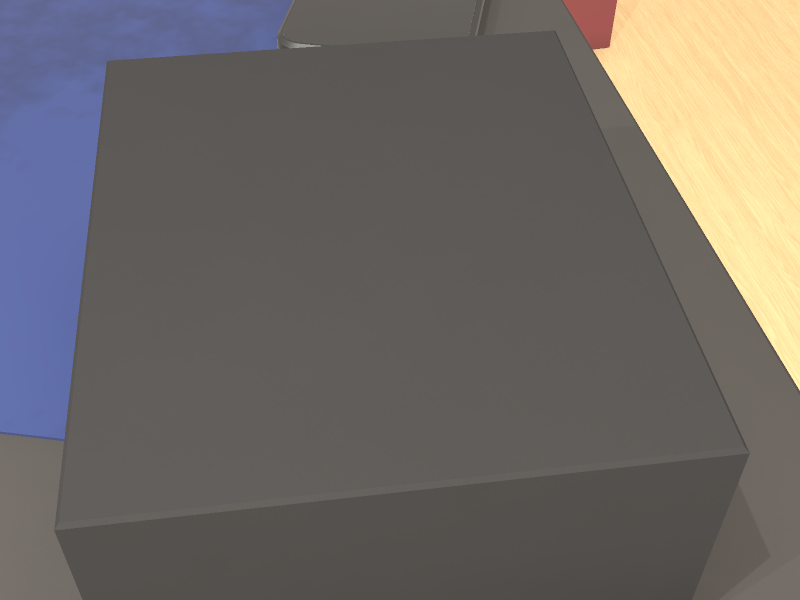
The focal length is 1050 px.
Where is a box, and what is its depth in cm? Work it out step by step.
Position in the image: (380, 340)
Endpoints: (78, 315), (685, 315)
Apparent size = 685 - 78 = 607 px
Actual size ≈ 11.2 cm
Distance from the camera = focal length * actual size / apparent size = 1050 * 11.2 / 607 = 19.4 cm
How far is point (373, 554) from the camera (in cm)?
17.9
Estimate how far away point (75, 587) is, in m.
0.223
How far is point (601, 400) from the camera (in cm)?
18.0
